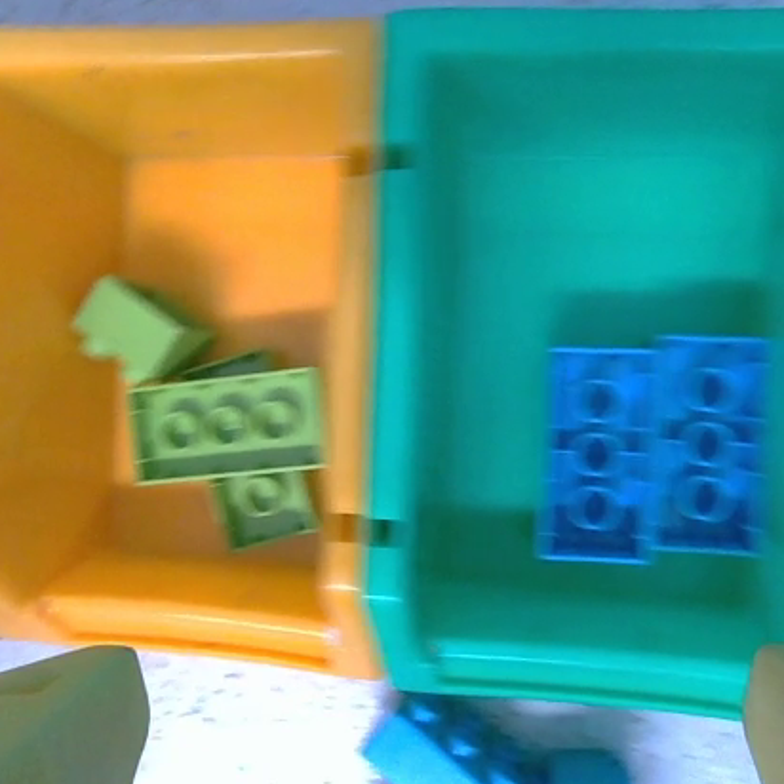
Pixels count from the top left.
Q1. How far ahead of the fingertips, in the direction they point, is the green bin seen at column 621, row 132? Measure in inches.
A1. 6 inches

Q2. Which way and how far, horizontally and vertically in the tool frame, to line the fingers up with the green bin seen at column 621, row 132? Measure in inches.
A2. 2 inches right and 2 inches up

